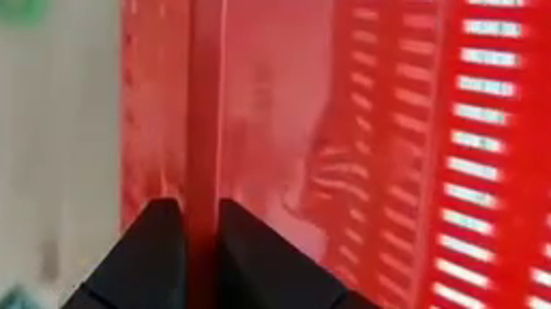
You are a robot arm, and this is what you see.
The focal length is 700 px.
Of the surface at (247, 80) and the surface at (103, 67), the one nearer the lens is the surface at (247, 80).
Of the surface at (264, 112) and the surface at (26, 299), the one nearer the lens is the surface at (264, 112).
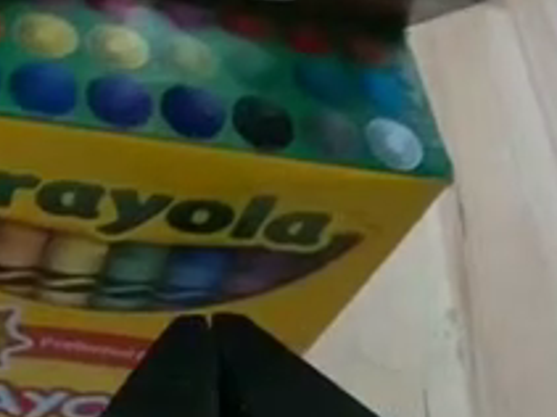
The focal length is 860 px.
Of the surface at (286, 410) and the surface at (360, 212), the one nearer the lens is the surface at (286, 410).
